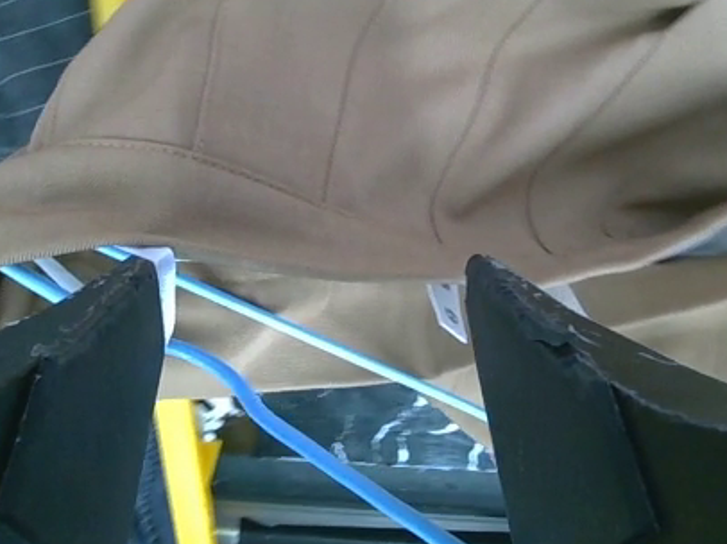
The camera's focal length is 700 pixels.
depth from camera for the tan cloth at (539, 8)
I need it in inches.
Answer: 8.6
Side of the tan cloth at (539, 8) with respect to the end effector: left or right?
Answer: right
